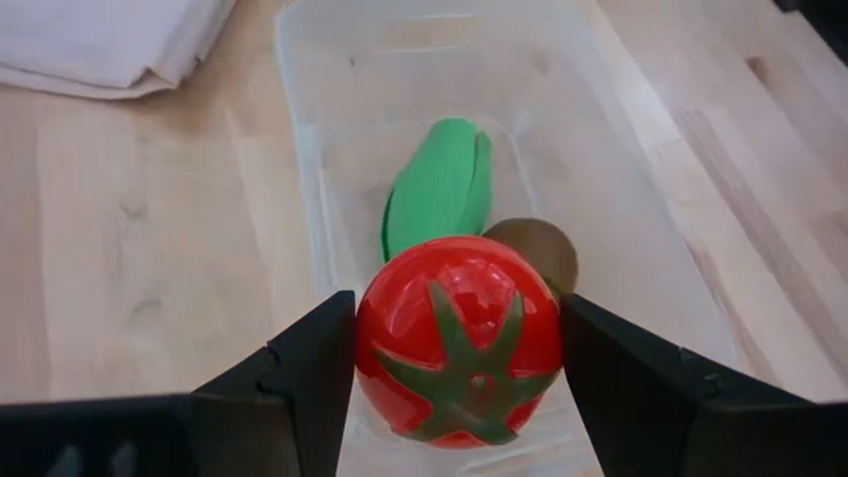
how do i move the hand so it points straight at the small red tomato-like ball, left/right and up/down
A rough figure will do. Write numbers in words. Left by three millimetres; up by nine millimetres.
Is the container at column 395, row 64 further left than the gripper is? Yes.
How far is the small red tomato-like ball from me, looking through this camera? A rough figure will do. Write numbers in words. Ninety-three millimetres.
